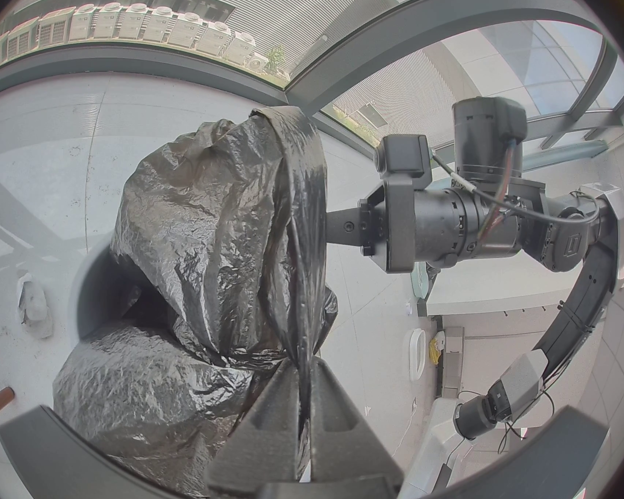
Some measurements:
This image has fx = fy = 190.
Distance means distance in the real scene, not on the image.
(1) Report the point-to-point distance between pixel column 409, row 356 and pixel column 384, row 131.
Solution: 1.8 m
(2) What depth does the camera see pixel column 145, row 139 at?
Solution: 0.3 m
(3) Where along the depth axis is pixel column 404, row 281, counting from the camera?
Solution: 1.5 m
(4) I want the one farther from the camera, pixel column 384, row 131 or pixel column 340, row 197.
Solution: pixel column 384, row 131
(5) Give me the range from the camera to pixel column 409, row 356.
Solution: 1.4 m
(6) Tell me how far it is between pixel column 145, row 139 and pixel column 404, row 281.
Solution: 1.7 m
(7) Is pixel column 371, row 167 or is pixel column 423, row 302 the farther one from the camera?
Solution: pixel column 423, row 302
